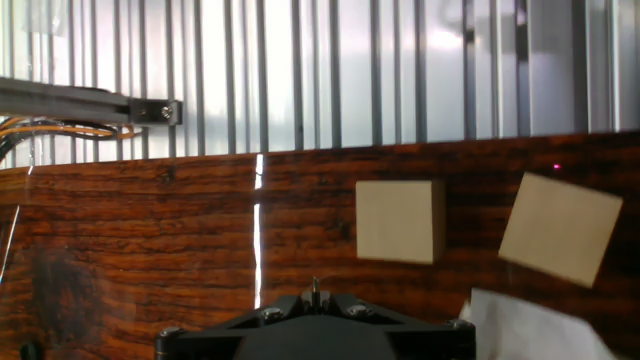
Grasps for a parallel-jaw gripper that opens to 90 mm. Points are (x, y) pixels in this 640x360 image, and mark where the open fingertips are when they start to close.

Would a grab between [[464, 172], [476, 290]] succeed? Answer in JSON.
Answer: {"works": false, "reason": "misses"}

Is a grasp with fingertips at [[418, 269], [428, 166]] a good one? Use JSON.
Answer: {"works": true}

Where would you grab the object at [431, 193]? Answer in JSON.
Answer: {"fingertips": [[386, 264], [431, 169]]}

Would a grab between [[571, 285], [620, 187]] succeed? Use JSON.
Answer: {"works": true}

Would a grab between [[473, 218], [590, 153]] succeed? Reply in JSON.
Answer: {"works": false, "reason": "slips"}

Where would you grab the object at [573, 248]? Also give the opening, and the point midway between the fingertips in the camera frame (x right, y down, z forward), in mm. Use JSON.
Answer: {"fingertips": [[496, 206], [619, 244]], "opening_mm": 81, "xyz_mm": [164, 34, 321]}

